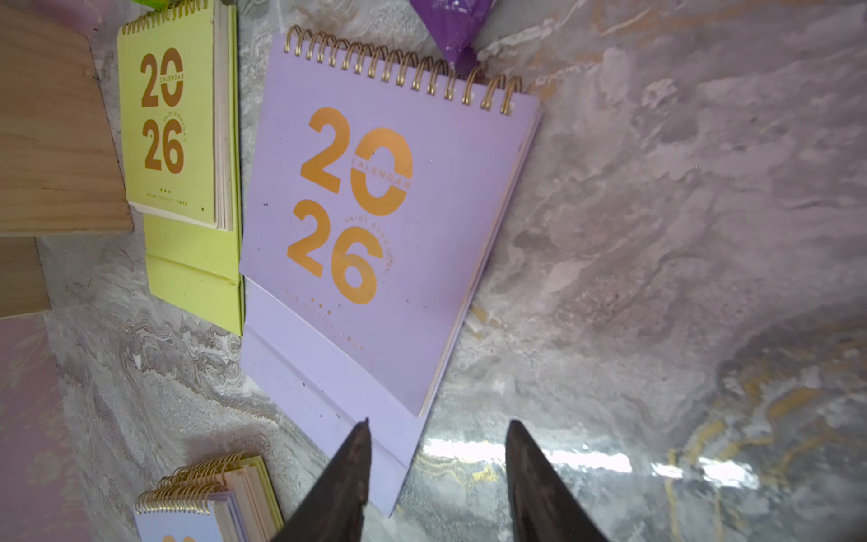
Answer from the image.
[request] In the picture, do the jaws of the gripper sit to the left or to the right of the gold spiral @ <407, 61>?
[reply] right
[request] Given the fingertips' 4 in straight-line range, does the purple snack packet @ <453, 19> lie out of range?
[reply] yes
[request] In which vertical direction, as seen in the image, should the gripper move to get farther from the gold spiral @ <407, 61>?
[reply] down
